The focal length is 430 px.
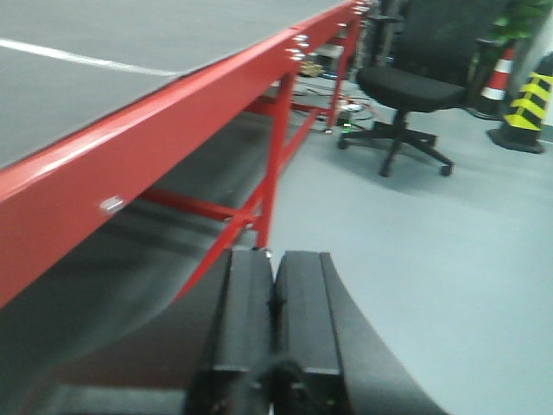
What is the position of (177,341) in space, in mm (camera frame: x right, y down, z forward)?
(-16, 28, 78)

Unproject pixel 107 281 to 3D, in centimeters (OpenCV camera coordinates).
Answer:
(-52.1, 30.5, 140.7)

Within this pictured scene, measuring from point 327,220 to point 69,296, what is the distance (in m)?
1.037

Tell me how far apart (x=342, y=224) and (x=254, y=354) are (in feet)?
5.879

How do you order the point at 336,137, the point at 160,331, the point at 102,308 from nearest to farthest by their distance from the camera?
the point at 160,331
the point at 102,308
the point at 336,137

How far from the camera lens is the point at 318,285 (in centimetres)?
10.4

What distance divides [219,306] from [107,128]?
1.293 feet

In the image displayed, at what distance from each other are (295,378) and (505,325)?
160.3 cm

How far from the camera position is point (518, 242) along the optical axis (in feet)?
6.123

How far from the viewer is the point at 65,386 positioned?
0.059 m

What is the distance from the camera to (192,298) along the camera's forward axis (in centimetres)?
9.6

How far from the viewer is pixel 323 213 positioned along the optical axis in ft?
6.225

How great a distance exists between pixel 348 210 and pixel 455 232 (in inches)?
18.47

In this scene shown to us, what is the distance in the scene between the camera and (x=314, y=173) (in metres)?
2.223

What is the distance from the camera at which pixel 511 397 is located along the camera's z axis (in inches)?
46.17

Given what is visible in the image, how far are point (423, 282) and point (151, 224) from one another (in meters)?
1.051

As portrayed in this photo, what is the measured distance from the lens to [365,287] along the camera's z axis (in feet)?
4.920

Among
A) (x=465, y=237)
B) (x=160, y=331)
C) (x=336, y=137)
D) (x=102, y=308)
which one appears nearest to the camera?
(x=160, y=331)

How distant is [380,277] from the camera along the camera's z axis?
1.551m

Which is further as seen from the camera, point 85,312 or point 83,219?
point 85,312

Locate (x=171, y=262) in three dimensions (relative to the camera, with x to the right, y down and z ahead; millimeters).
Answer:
(-338, 263, 1520)

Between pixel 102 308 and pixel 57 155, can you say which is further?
pixel 102 308

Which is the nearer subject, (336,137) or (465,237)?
(465,237)
